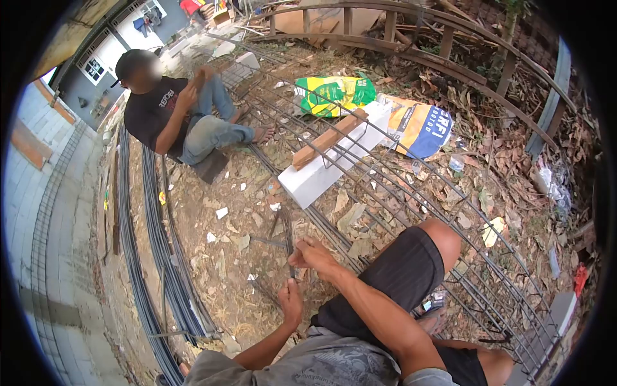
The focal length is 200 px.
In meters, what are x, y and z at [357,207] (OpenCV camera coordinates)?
(0.218, 0.015, 0.829)

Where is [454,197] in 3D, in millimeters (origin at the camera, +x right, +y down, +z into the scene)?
(655, -29, 696)

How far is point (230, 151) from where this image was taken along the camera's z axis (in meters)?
1.123

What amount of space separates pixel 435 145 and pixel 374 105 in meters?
0.362

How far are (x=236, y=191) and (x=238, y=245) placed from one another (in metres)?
0.308

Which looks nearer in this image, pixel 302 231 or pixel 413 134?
pixel 302 231

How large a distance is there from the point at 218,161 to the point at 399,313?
3.612 ft

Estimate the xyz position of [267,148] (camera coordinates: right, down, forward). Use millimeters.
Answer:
(-220, -312, 1060)

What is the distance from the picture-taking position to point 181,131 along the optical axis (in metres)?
0.816

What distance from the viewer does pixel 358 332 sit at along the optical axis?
1.298ft

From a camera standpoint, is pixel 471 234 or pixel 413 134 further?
pixel 413 134

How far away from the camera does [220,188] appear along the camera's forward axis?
106.1 centimetres

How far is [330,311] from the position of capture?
467 millimetres

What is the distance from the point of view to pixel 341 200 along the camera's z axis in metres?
0.858

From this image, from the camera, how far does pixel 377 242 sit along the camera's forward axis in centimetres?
75.6

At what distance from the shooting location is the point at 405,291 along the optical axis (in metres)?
0.340

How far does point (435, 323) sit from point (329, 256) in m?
0.543

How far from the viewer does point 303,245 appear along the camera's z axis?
1.561 feet

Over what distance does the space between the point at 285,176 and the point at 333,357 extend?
24.08 inches

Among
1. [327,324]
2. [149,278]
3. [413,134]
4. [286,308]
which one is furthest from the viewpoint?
[149,278]

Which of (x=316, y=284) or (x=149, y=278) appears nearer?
(x=316, y=284)

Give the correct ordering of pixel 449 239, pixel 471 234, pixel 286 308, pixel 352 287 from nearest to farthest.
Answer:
pixel 449 239 < pixel 352 287 < pixel 286 308 < pixel 471 234

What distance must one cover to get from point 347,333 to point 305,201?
1.764 feet
